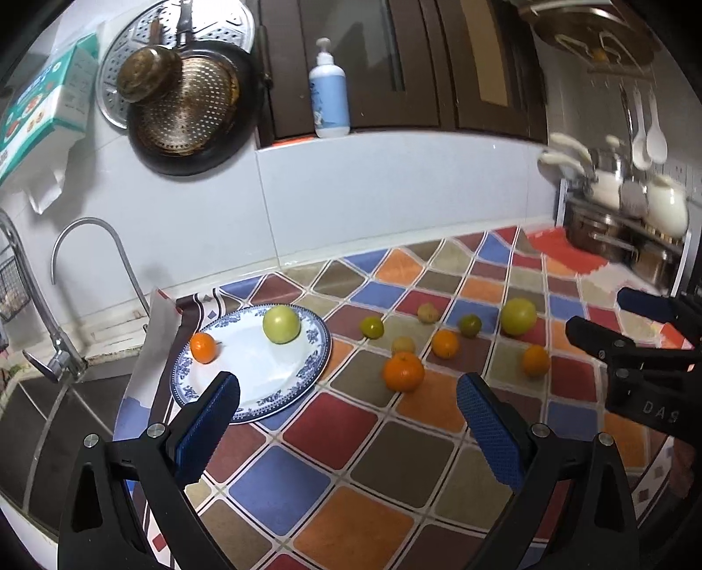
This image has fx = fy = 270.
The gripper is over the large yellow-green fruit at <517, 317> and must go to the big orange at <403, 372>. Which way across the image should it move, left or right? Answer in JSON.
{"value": "left"}
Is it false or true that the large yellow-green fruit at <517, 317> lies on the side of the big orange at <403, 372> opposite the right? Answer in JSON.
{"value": "false"}
